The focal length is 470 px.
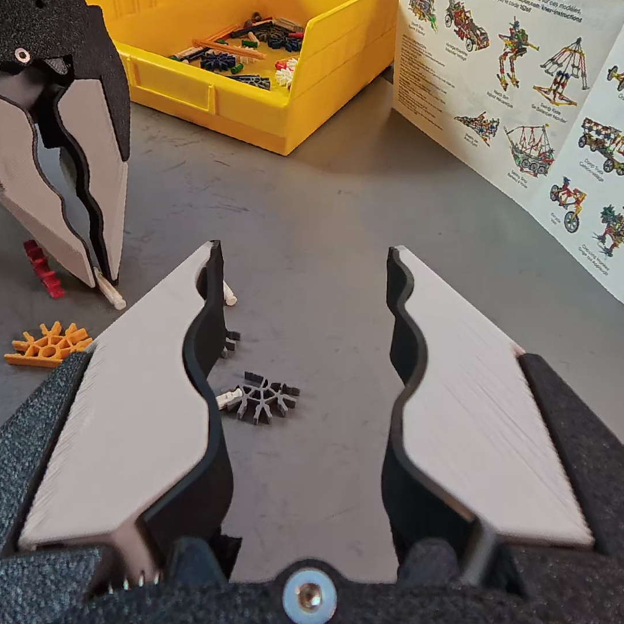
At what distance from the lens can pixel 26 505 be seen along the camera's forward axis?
66mm

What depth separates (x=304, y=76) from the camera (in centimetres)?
32.3

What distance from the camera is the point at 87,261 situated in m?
0.239

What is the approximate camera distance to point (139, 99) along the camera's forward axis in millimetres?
394

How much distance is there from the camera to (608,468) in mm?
72

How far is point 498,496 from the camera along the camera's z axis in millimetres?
68

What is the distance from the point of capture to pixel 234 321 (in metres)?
0.252
